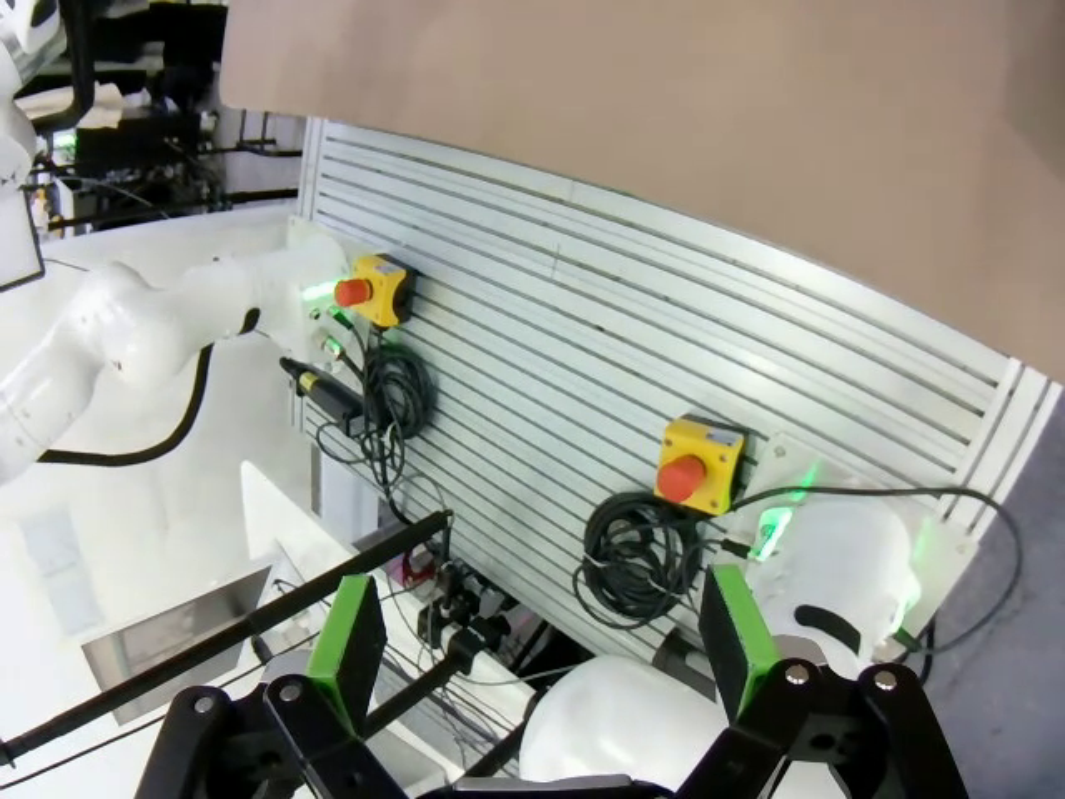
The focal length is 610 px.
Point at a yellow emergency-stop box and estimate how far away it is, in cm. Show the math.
Position in the image: (701, 456)
Edge pixels: (661, 454), (735, 473)
Apparent size = sqrt((735 - 661)**2 + (473 - 454)**2) = 76 px
Physical size ~ 7.6 cm
Distance = focal length * physical size / apparent size = 610 * 7.6 / 76 = 61.0 cm
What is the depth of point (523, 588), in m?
0.858
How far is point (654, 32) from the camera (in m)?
0.389
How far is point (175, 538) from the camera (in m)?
2.022
